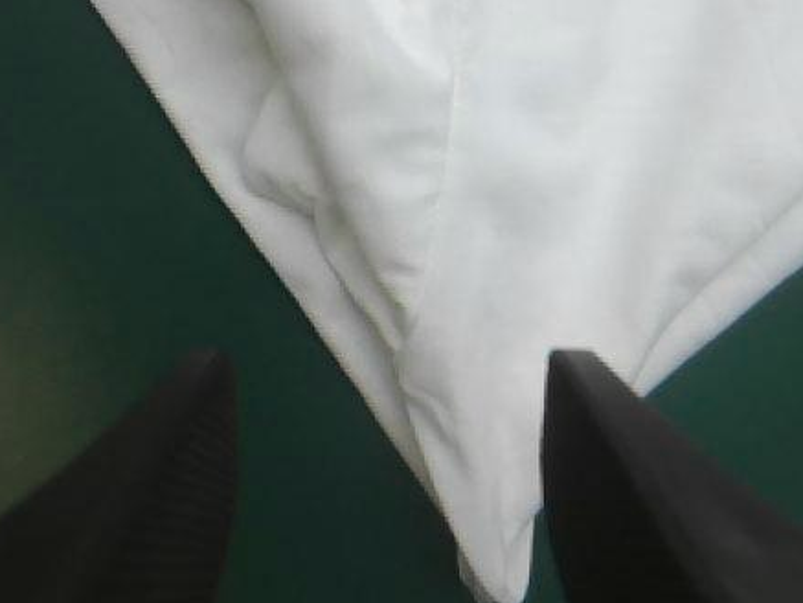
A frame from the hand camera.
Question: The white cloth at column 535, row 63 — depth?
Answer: 25.4 cm

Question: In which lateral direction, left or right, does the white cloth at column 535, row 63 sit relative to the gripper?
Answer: right

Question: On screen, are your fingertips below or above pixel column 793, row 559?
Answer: above

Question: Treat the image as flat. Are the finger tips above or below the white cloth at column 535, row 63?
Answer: below

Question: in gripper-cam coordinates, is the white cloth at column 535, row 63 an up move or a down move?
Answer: up

